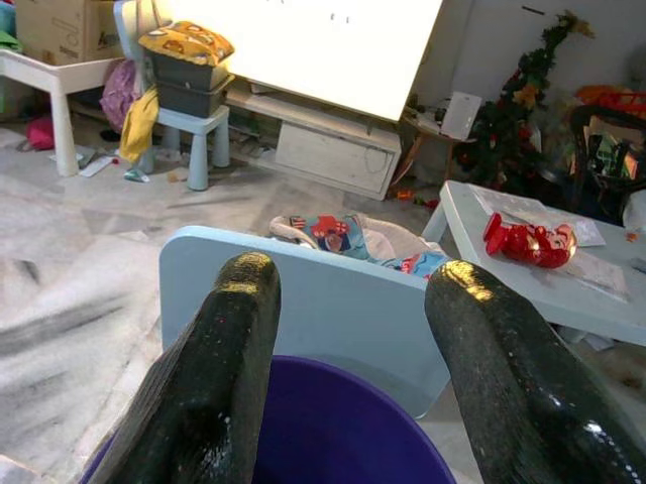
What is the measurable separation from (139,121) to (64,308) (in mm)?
741

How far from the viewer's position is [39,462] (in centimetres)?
75.8

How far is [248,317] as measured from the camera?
0.069m

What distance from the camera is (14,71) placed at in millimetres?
1314

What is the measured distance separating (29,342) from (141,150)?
82.6 cm

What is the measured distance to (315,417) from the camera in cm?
39.3

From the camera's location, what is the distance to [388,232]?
1266 mm

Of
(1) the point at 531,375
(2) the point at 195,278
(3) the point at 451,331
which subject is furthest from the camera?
(2) the point at 195,278

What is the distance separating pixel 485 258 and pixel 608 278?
0.318 metres

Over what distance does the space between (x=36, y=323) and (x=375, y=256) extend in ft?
2.952

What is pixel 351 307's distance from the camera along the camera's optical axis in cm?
43.3

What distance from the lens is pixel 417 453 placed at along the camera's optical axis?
0.340 meters

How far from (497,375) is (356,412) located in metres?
0.338

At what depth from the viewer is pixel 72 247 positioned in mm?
1199

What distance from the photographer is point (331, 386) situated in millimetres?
373

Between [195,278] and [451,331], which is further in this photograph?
[195,278]

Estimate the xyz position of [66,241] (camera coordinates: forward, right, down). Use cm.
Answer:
(121.2, -77.8, 0.6)

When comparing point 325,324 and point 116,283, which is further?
point 116,283

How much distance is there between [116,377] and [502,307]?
1027mm

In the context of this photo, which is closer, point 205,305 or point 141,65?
point 205,305

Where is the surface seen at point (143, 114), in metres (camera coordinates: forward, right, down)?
(1.463, -0.658, -0.451)

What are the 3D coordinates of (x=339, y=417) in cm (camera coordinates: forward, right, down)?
(38.5, 1.2, 16.9)

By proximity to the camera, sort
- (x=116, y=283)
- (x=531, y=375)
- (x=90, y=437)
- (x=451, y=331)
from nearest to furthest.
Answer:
(x=531, y=375) < (x=451, y=331) < (x=90, y=437) < (x=116, y=283)
